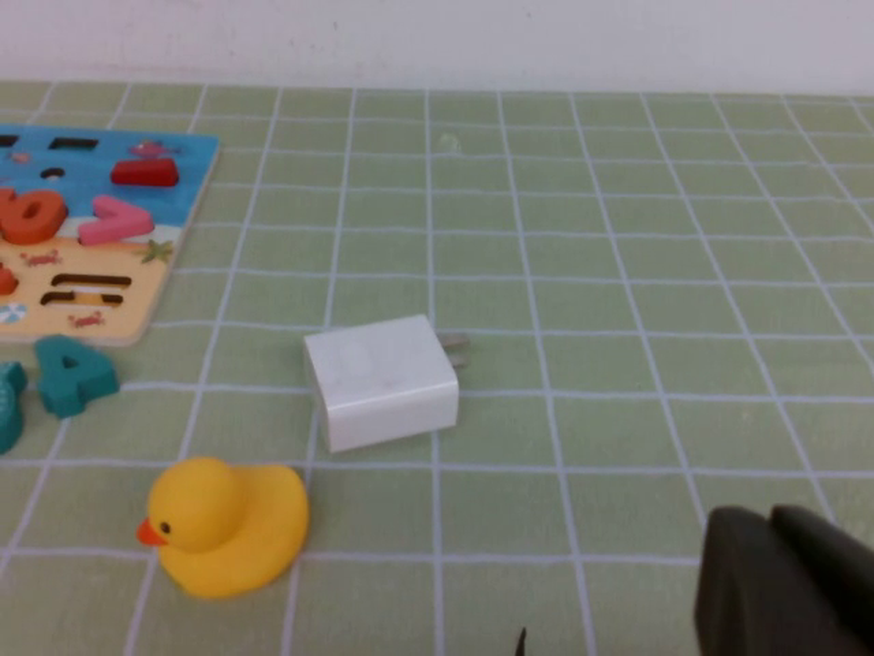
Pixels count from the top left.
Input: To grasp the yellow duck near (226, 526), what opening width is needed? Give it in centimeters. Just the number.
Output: 5.5
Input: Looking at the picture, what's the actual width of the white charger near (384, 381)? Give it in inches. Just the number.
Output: 2.0
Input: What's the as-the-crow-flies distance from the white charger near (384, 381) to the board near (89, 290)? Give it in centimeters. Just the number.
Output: 16.8
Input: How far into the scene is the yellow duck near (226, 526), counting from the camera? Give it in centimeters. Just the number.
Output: 27.3
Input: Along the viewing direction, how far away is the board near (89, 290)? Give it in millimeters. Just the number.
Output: 403
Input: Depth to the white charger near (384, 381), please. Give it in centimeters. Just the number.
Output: 33.1
